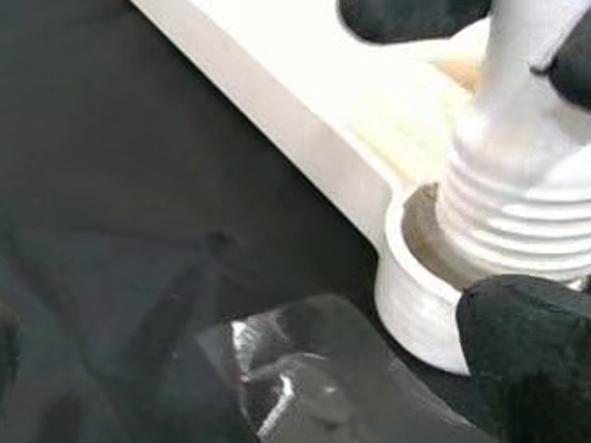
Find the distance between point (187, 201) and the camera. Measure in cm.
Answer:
Estimated at 28.8 centimetres.
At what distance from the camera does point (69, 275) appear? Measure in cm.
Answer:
Depth: 26.0 centimetres.
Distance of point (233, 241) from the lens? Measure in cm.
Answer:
Point (233, 241) sits about 27.4 centimetres away.
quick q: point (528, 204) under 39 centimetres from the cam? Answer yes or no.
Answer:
yes
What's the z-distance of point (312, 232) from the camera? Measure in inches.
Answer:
It's about 11.0 inches away.
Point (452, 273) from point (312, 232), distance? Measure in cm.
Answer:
Looks like 7.9 centimetres.
